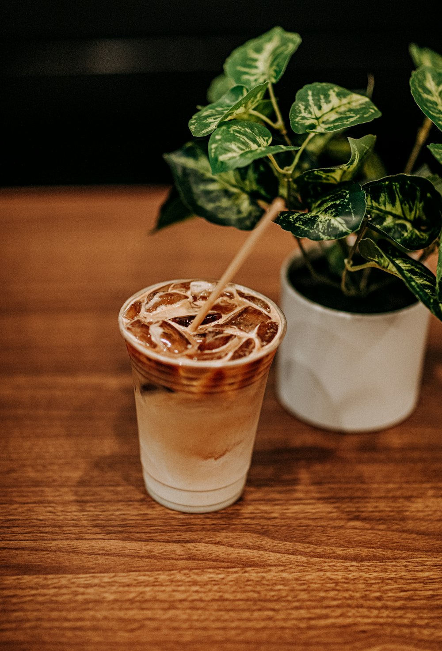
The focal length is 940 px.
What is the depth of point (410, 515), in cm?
59.0
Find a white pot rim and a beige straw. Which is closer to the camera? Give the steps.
White pot rim: at (332, 309), depth ≈ 63.6 cm
Beige straw: at (238, 260), depth ≈ 52.4 cm
Depths: 52.4 < 63.6
Closer to the camera: beige straw
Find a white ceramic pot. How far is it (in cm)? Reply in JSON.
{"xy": [349, 363], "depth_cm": 63.9}
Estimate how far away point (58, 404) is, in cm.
67.4
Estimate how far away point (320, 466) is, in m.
0.629
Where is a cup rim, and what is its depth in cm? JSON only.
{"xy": [207, 361], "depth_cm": 52.3}
